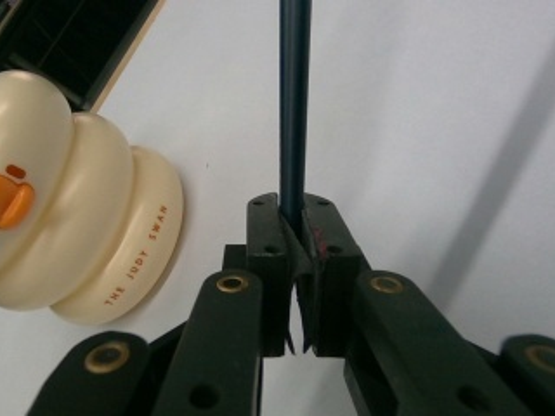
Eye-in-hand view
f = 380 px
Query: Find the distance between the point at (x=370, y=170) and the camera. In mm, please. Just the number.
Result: 141
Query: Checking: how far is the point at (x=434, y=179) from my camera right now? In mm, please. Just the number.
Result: 126
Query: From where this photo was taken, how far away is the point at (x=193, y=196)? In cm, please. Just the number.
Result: 20.0
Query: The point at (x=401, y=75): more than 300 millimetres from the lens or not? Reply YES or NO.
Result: NO
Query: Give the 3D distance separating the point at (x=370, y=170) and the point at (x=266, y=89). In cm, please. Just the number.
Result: 8.9
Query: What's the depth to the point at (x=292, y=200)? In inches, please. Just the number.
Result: 3.8
